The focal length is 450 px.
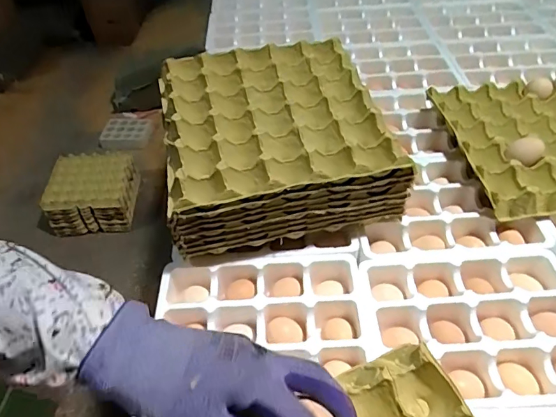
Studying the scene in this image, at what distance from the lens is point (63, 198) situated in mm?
1643

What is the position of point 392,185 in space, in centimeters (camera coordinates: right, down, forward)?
(13.7, -2.7, 54.2)

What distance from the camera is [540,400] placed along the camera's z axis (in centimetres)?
44.9

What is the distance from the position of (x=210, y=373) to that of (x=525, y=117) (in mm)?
650

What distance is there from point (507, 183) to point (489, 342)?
23.5 cm

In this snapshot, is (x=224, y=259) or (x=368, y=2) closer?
(x=224, y=259)

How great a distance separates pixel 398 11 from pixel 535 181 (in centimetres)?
62.9

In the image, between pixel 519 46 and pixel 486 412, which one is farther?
pixel 519 46

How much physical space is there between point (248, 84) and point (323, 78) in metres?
0.106

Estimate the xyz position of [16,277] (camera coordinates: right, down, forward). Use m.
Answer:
(-0.161, 0.042, 0.278)

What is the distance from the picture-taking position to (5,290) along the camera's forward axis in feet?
0.907

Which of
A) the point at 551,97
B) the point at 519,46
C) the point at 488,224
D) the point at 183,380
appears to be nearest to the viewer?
the point at 183,380

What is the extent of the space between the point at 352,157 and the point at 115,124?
1.734 meters

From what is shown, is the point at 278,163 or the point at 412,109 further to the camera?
the point at 412,109

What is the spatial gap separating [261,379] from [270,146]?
1.139 ft

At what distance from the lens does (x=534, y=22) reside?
1002 mm

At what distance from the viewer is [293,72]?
2.205 ft

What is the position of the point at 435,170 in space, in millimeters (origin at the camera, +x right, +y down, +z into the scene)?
(242, -58, 694)

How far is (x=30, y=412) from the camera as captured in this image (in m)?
1.168

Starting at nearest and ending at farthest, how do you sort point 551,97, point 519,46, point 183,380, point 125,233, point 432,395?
point 183,380
point 432,395
point 551,97
point 519,46
point 125,233

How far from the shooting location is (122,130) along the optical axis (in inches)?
79.72

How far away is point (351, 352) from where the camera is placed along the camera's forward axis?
0.495 metres

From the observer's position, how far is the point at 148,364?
0.852 ft
